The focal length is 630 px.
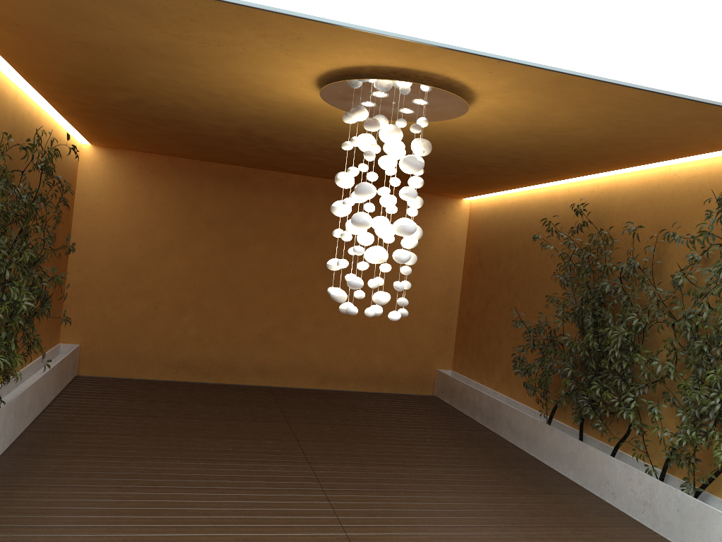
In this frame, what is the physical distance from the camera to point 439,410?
27.5ft

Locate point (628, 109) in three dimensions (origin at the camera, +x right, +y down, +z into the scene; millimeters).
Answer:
(1709, -1033, 3993)

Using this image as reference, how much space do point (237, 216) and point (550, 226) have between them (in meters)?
4.13

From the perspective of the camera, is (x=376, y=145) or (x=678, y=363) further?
(x=678, y=363)

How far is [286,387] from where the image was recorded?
29.1ft

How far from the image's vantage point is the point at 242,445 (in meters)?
5.90

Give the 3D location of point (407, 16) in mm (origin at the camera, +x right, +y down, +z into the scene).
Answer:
(236, -1299, 3195)

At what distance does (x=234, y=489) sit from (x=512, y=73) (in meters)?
3.57

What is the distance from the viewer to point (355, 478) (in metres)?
5.33

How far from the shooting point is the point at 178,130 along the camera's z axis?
6.43 meters

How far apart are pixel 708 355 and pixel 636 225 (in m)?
1.67

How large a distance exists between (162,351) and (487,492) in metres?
4.93

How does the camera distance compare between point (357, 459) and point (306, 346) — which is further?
point (306, 346)

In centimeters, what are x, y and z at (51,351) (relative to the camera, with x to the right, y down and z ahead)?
(-376, 98, 760)

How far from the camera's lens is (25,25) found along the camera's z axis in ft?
12.0

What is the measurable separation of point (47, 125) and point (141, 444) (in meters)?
3.34

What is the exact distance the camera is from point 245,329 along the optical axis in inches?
342

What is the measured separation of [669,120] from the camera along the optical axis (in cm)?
414

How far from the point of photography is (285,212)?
878cm

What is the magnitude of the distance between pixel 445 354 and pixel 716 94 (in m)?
6.28

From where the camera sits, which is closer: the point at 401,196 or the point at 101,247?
the point at 401,196

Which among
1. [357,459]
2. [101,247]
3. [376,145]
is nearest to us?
[376,145]

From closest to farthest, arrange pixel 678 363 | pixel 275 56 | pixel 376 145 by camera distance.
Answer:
pixel 275 56 < pixel 376 145 < pixel 678 363
